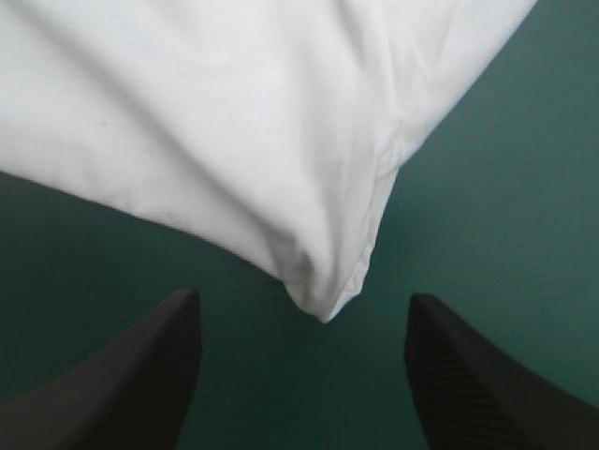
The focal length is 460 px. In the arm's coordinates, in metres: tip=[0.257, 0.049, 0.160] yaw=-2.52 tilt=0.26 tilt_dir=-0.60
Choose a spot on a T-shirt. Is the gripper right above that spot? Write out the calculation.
T-shirt: pixel (235, 123)
Going straight down, the gripper lands at: (314, 268)
Offset right in the image ≈ -0.034 m
Offset up in the image ≈ 0.055 m
Image right, in the arm's axes = (cos(yaw), sin(yaw)) = (cos(-2.52), sin(-2.52)) = (-0.813, -0.582)
Image up, in the arm's axes = (-sin(yaw), cos(yaw)) = (0.582, -0.813)
Move = offset right × image right + offset up × image up = -0.034 × (-0.813, -0.582) + 0.055 × (0.582, -0.813) = (0.060, -0.025) m
Target = tip + move = (0.257, 0.049) + (0.060, -0.025) = (0.317, 0.024) m
Length of the move = √(0.060² + (-0.025)²) = 0.065 m
Lined up (within 0.02 m)? 0.065 ≥ 0.02, so no
